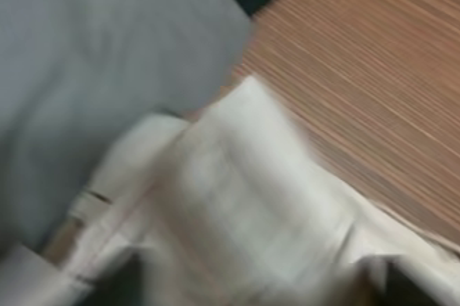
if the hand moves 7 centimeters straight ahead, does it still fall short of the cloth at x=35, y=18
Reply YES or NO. YES.
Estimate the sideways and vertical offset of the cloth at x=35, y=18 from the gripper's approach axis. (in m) Left by 0.105 meters, then up by 0.022 meters.
